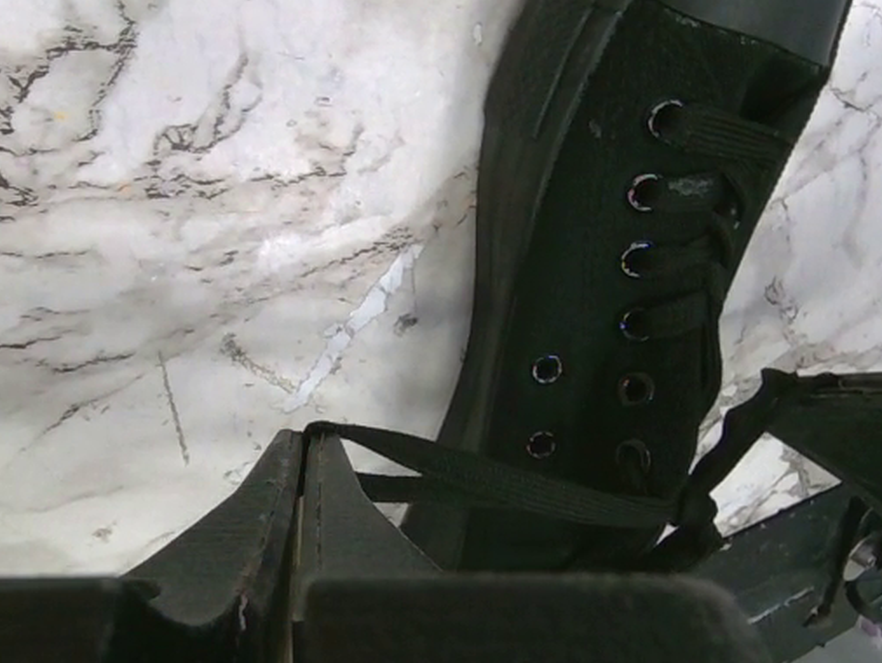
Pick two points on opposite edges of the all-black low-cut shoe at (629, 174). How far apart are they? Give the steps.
True size ≈ 6.9 cm
Edge pixels: (486, 127), (757, 217)
Apparent size = √((757 - 486)² + (217 - 127)²) = 286 px
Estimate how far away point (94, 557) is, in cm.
19.1
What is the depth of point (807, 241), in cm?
28.0
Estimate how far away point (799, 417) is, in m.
0.221
